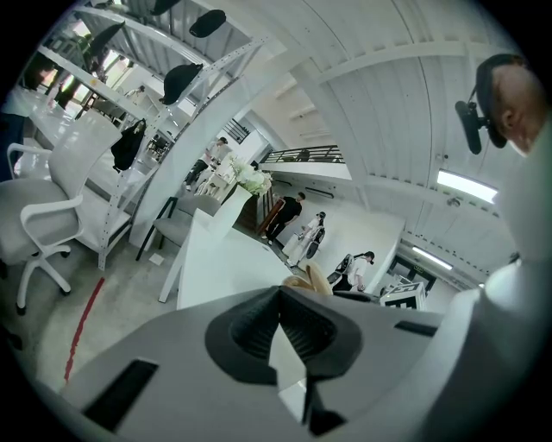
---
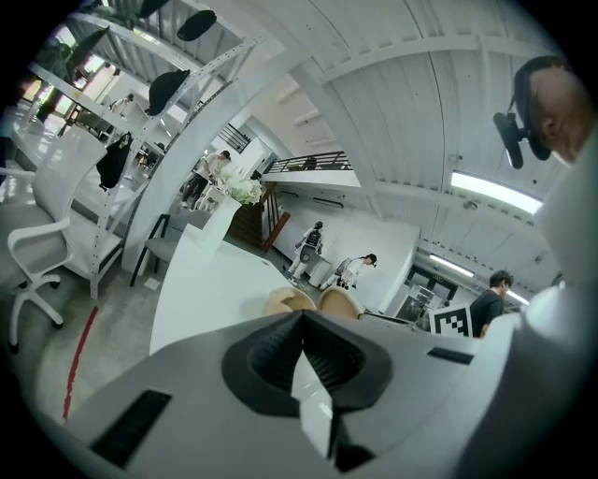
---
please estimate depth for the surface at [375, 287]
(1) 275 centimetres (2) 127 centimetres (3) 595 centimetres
1
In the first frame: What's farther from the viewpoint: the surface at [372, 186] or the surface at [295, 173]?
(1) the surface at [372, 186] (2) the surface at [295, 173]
2
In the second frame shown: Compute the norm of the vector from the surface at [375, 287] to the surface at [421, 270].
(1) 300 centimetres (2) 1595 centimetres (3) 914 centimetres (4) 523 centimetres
1
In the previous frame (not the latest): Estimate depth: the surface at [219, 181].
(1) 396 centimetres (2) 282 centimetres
2
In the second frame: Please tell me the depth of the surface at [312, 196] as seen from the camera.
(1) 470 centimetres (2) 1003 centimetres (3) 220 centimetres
1
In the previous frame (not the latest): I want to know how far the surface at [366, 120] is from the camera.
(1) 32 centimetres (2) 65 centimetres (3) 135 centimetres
3
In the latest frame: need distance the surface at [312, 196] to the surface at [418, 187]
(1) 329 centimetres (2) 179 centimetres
1
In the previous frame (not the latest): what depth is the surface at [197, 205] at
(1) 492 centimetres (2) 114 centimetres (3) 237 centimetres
2
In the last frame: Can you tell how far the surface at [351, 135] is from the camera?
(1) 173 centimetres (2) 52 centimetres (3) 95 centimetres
1
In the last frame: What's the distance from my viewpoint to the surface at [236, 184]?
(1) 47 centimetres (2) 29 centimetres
1
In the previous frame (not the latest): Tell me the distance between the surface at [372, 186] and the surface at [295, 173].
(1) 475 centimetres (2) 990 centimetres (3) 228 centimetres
3
